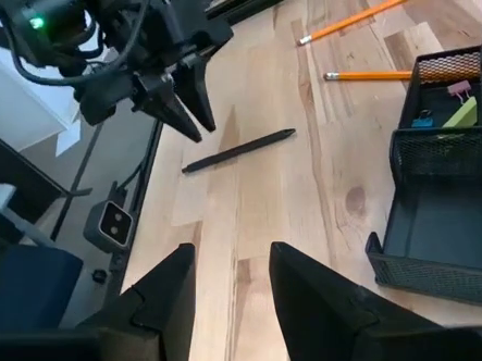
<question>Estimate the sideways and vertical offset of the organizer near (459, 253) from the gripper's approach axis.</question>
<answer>Move 16.3 cm to the right and 6.4 cm down.</answer>
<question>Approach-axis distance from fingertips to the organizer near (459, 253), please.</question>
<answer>11.3 cm forward.</answer>
